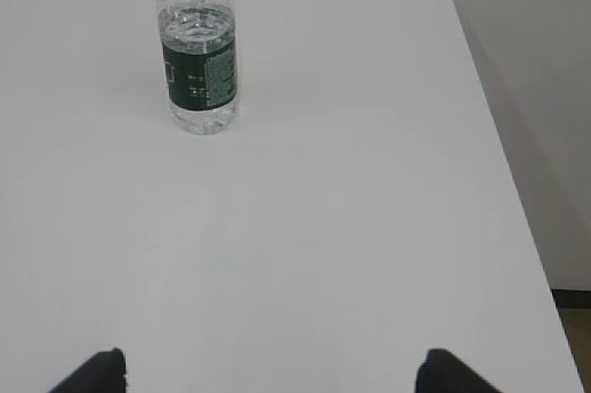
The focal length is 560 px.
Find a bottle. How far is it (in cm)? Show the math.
Location: (201, 63)
Edge pixels: (164, 68), (236, 65)
Size in pixels = sqrt((236 - 164)^2 + (68 - 65)^2) = 72 px
Actual size ≈ 5.7 cm
Distance from the camera = focal length * actual size / size in pixels = 560 * 5.7 / 72 = 44.3 cm
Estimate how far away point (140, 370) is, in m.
0.346
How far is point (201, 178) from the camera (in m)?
0.460
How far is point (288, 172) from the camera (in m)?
0.468
